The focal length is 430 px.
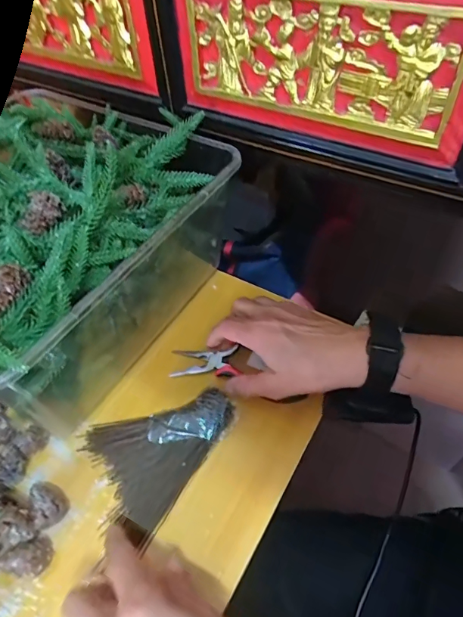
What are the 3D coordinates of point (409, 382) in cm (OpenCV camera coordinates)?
(13.2, 5.4, 31.7)

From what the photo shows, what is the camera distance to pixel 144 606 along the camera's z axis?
0.234 metres

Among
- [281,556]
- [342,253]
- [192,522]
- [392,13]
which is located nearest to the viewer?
[392,13]

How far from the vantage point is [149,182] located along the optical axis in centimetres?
39.3

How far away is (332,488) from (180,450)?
0.580 m

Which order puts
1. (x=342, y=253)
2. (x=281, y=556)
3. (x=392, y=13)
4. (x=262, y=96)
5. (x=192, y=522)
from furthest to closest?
(x=342, y=253), (x=281, y=556), (x=262, y=96), (x=192, y=522), (x=392, y=13)

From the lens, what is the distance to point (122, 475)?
354 millimetres

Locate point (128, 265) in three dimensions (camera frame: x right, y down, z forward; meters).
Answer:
(-0.074, -0.031, 0.308)

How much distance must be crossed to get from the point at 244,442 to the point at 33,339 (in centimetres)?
18.8

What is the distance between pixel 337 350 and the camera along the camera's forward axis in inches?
13.02

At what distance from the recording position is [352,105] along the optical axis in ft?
1.120

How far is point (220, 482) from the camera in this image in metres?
0.352

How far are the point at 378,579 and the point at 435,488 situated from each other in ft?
1.579

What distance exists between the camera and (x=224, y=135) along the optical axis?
0.418m

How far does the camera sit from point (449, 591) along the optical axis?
39.1 cm

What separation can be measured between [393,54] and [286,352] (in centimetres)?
22.9

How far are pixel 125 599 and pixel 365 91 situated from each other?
0.378 meters

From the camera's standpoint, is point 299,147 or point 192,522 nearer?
point 192,522

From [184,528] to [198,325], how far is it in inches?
8.95

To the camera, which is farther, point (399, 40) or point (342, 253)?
point (342, 253)

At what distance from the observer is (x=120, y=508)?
0.339m

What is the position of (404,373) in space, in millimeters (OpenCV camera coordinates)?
(126, 47, 313)

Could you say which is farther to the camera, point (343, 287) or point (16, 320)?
point (343, 287)
